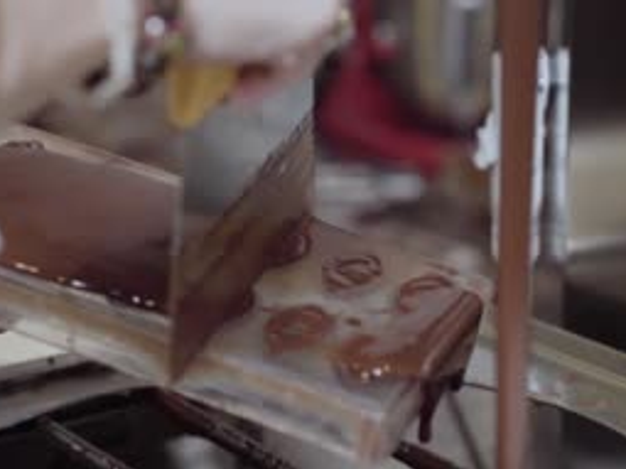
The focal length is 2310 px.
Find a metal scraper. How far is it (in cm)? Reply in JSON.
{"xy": [236, 209], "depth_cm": 115.5}
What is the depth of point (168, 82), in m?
0.994
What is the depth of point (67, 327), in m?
1.170
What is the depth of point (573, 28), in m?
1.524
